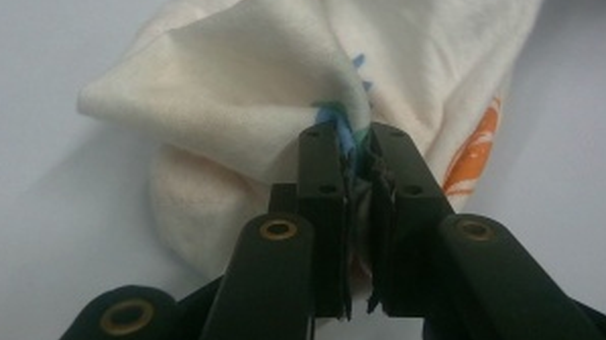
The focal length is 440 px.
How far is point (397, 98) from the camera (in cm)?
12.5
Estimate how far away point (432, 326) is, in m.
0.075
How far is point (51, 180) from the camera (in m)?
0.124
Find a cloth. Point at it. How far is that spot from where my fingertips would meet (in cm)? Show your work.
Where the fingertips would meet: pixel (346, 176), depth ≈ 11.4 cm
Cloth: pixel (348, 19), depth ≈ 14.1 cm
Ahead = object depth - fingertip depth = 14.1 - 11.4 = 2.7 cm
Right of the fingertips ≈ 0.3 cm
Down from the fingertips ≈ -4.8 cm
Distance = √(ahead² + right² + down²) = √(2.7² + 0.3² + (-4.8)²) = 5.5 cm
